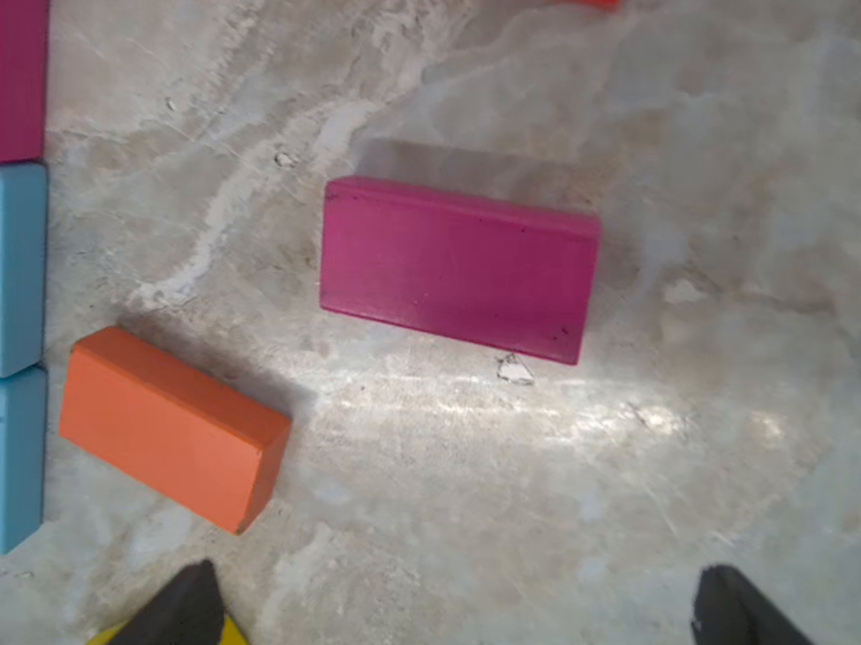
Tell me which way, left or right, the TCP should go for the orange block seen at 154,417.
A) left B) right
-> A) left
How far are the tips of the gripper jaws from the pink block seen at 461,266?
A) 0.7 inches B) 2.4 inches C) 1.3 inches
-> B) 2.4 inches
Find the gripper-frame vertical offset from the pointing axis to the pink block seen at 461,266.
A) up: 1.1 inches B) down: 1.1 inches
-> A) up: 1.1 inches
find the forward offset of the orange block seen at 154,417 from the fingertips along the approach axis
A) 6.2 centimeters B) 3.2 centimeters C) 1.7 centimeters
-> A) 6.2 centimeters
